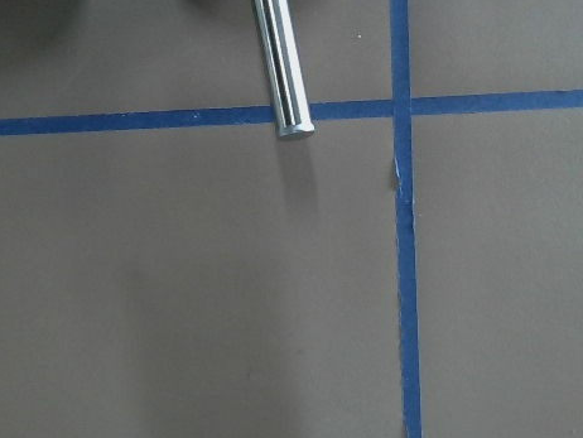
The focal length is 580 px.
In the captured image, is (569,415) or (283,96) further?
(569,415)

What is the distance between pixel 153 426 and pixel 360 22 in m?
0.264

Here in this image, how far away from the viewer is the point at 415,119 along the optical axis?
329mm

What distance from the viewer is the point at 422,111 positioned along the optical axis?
1.077 feet

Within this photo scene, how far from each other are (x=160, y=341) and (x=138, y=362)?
0.062ft

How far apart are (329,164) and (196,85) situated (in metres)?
0.090

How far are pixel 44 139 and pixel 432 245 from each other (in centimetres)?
23.5

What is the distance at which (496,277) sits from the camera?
331 millimetres

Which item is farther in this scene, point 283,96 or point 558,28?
point 558,28

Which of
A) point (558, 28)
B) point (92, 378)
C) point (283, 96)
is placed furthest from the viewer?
point (92, 378)

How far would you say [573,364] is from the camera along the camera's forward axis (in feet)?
1.088

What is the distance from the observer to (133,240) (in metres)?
0.343

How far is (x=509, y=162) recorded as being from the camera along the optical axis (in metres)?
0.327

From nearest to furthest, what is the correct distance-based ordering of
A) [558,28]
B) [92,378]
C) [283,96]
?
1. [283,96]
2. [558,28]
3. [92,378]

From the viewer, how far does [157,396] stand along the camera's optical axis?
34.8 centimetres

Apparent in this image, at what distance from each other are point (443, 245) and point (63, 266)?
22.2cm

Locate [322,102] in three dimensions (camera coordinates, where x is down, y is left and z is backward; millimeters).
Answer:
(-66, -18, -331)

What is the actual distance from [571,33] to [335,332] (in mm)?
213

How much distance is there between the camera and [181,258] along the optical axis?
13.46 inches

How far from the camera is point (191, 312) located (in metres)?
0.343

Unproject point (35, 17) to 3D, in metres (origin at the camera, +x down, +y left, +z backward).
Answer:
(-0.119, 0.151, -0.338)

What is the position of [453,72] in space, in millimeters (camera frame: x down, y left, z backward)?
(-82, -91, -326)
